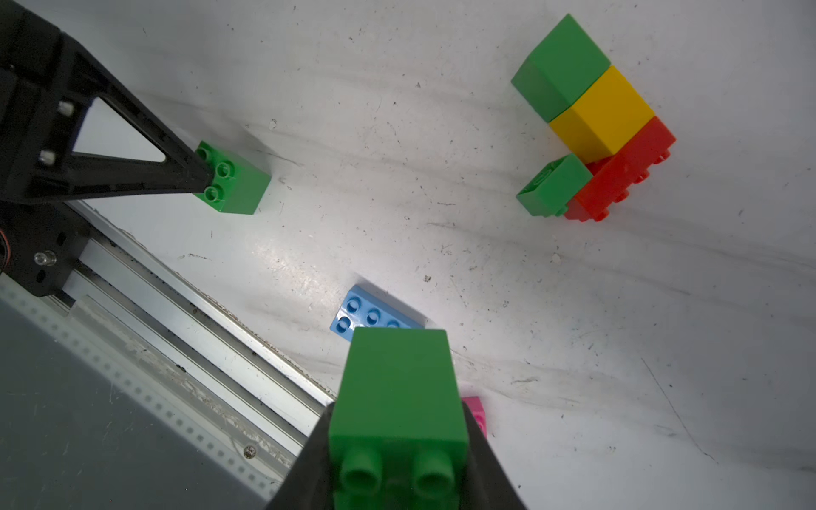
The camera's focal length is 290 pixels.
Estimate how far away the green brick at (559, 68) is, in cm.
16.7
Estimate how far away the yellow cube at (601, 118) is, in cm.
17.2
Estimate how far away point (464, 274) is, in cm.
21.7
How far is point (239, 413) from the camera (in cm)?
23.8
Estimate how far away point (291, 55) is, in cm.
21.1
